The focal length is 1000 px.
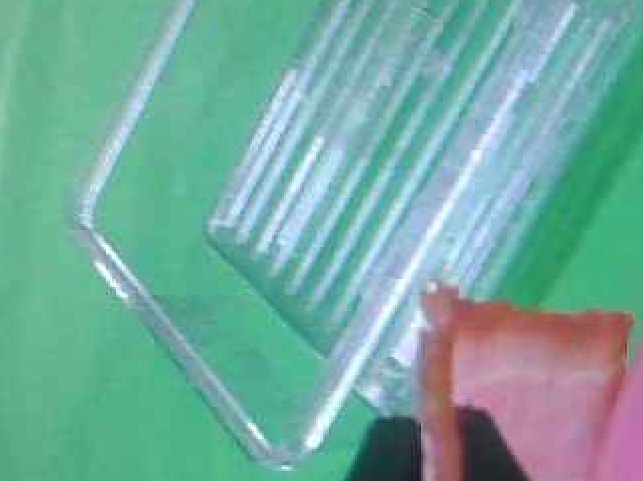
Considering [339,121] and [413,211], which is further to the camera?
[339,121]

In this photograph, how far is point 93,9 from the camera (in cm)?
42.7

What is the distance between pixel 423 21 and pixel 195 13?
0.369 ft

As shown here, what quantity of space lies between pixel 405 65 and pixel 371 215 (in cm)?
4.6

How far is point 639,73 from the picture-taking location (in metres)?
0.243

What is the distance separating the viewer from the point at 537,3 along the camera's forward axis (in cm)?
26.7

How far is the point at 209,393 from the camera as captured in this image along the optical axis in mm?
262

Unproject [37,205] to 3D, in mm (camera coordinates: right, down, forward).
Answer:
(-118, -15, 434)

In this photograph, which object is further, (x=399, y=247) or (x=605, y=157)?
(x=399, y=247)

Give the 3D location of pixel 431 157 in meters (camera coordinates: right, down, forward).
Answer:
(0.032, -0.024, 0.287)

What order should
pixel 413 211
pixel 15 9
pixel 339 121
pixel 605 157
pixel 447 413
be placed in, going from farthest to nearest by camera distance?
pixel 15 9 → pixel 339 121 → pixel 413 211 → pixel 605 157 → pixel 447 413

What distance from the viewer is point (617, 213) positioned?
0.242 metres

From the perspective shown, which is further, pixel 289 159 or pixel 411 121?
pixel 289 159

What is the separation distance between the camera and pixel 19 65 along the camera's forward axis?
0.465 metres

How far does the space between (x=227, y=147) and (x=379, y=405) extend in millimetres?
115

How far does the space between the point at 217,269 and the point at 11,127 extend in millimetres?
165

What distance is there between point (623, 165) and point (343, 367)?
85 millimetres

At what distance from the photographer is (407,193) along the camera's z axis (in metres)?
0.291

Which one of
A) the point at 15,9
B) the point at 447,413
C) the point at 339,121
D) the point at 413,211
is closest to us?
the point at 447,413

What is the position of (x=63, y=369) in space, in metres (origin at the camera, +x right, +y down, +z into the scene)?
(-0.099, 0.050, 0.401)

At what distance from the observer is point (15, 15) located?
18.65 inches

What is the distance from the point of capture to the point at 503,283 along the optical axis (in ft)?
0.861

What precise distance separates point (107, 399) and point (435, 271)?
15.7 centimetres
